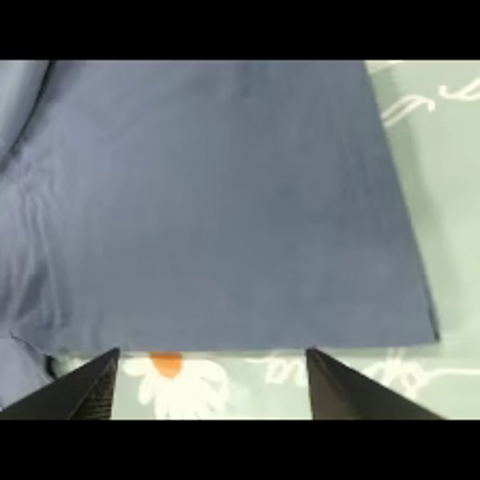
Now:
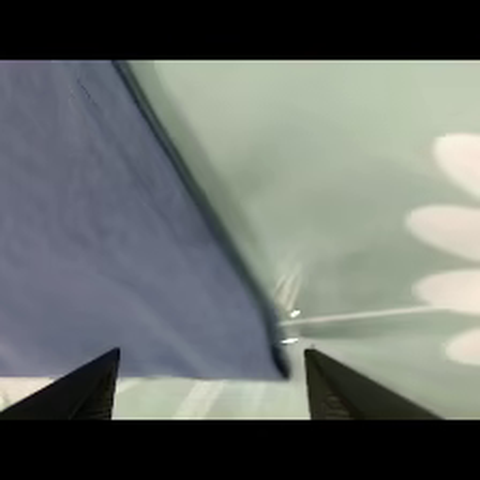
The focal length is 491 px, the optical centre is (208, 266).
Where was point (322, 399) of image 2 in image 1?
on the gripper
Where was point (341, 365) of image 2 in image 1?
on the gripper
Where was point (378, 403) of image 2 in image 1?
on the gripper
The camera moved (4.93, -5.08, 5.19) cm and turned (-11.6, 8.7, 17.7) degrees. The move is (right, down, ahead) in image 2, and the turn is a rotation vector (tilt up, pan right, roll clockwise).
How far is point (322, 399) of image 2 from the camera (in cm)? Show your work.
Match in image 1: it moves with the camera, so can't triangulate
Depth by eye ≈ 17.5 cm
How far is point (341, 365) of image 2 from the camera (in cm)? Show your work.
Match in image 1: it moves with the camera, so can't triangulate
Depth by eye ≈ 17.5 cm
